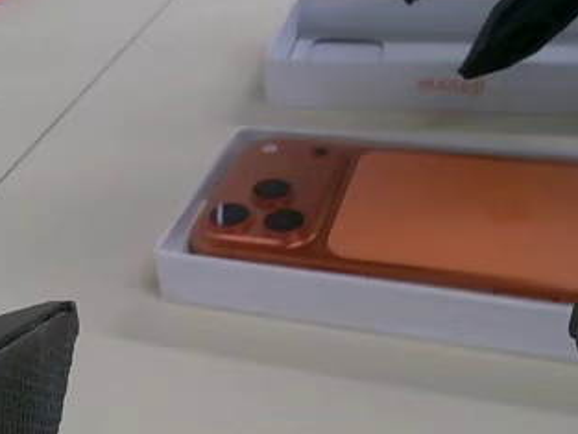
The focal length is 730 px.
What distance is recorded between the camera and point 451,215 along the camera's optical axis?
0.249 meters

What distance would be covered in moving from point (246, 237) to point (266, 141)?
67 mm

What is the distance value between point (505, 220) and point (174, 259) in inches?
4.38

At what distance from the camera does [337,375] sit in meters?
0.218

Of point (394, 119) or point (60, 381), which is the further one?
point (394, 119)

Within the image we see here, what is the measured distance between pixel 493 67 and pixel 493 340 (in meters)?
0.135

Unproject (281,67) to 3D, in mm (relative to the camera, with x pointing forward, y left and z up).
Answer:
(361, 4, 73)

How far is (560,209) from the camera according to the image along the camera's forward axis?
249 mm

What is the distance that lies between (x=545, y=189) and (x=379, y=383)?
98mm

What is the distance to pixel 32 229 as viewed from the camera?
0.949 feet

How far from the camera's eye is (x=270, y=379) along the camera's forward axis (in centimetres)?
21.8

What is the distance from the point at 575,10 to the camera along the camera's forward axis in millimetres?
288

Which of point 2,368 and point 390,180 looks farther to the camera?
point 390,180

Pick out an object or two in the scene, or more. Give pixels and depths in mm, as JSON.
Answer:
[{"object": "box", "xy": [405, 311], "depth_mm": 225}, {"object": "lid", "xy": [460, 91], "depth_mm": 345}]

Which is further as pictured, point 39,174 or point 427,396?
point 39,174

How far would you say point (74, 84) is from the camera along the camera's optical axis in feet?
1.335

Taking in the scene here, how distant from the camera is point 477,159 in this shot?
0.279 meters

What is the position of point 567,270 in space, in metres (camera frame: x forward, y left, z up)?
(0.222, -0.084, -0.016)
